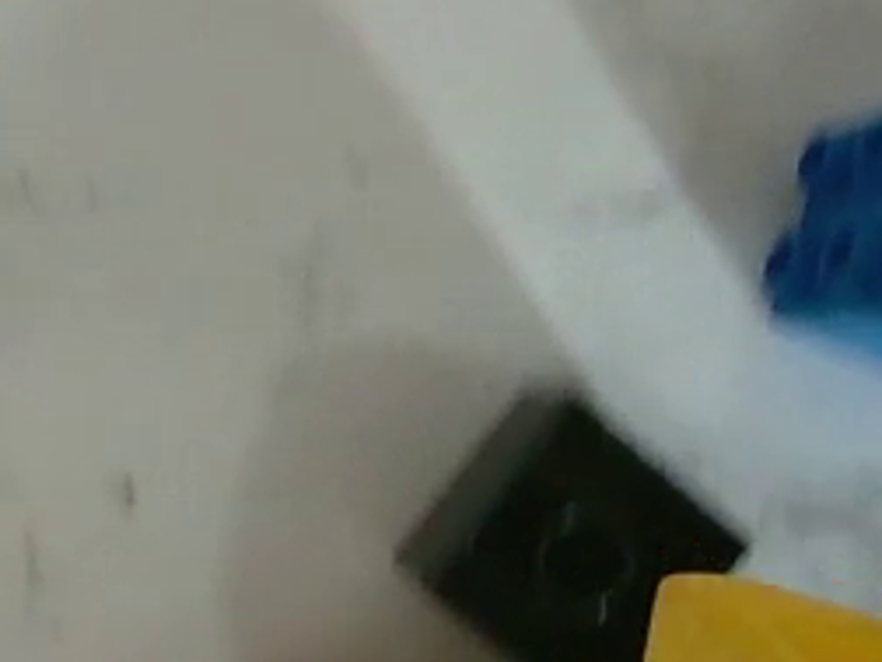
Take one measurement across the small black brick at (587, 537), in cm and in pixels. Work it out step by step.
Physical size ≈ 3.0 cm
Opposite edges: (500, 648), (645, 464)
Apparent size = √((645 - 500)² + (648 - 464)²) = 234 px
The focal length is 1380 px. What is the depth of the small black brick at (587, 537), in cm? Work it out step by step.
Distance = focal length × physical size / apparent size = 1380 × 3.0 / 234 = 17.7 cm
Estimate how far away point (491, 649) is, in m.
0.175
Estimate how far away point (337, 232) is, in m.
0.196
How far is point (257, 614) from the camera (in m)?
0.190
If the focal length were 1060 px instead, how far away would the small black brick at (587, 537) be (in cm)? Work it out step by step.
Distance = focal length × physical size / apparent size = 1060 × 3.0 / 234 = 13.6 cm
